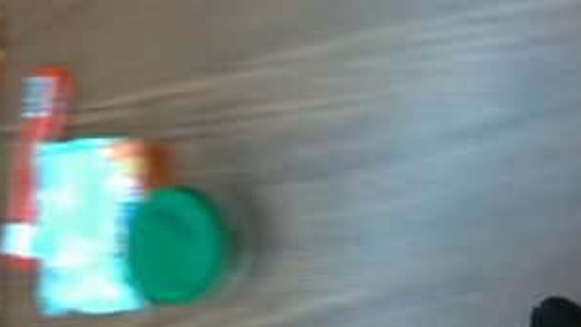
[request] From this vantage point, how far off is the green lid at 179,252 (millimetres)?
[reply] I'd say 346 mm.
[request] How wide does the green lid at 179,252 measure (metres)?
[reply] My estimate is 0.060 m.
